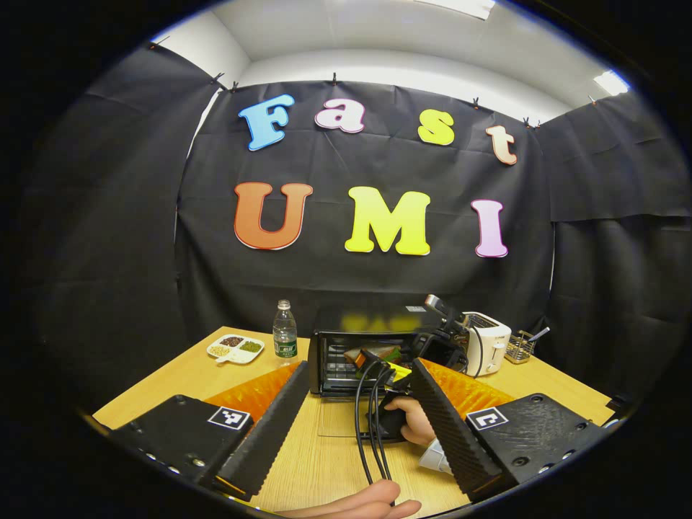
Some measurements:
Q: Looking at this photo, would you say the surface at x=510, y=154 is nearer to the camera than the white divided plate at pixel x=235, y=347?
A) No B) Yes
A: A
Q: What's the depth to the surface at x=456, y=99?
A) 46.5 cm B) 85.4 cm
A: B
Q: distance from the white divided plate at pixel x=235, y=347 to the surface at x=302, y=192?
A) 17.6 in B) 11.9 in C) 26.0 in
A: C
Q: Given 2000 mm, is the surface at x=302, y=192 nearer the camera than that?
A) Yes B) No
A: A
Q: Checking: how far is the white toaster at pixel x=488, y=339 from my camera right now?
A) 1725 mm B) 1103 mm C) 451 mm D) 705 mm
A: C
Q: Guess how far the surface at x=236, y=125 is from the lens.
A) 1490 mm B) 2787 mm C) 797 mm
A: C
